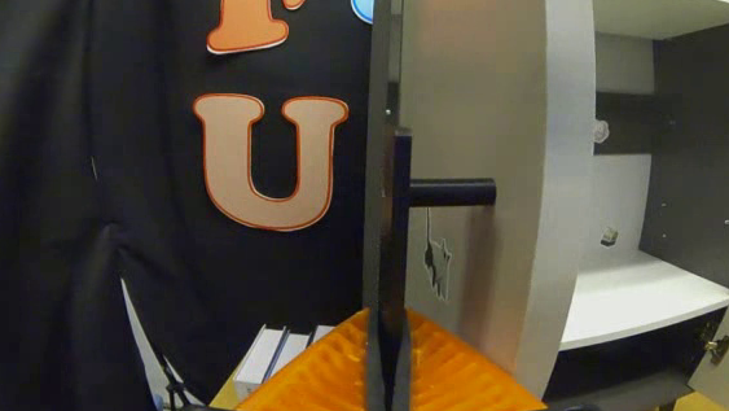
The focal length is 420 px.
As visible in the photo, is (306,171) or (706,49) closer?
(706,49)

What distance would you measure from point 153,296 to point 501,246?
3.179 feet

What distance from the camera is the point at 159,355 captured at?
93.3cm

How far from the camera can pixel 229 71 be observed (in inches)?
29.28

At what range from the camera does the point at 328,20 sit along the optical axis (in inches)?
28.08

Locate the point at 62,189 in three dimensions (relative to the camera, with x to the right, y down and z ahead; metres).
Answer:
(-0.662, 0.010, 0.744)

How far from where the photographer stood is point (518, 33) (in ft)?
0.32

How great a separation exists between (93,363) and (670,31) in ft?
4.61

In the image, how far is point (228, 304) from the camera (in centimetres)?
90.4

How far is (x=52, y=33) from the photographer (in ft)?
2.04

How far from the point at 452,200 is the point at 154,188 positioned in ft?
2.74

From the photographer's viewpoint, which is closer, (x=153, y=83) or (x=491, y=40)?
(x=491, y=40)

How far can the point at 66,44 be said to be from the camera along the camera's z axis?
677 millimetres

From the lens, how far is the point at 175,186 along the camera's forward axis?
815mm

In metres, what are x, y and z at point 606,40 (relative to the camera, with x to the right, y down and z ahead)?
(0.387, -0.274, 0.524)

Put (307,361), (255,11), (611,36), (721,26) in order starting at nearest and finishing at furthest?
(307,361) → (721,26) → (611,36) → (255,11)

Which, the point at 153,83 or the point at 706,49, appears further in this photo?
the point at 153,83

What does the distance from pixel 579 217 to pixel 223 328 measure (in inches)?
38.52

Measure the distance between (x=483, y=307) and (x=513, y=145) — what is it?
0.200ft

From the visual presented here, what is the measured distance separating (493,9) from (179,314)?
100.6 centimetres

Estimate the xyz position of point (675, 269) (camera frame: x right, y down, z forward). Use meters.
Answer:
(0.470, 0.148, 0.511)

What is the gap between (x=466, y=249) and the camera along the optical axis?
0.15 m

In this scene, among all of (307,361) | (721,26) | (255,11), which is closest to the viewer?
(307,361)
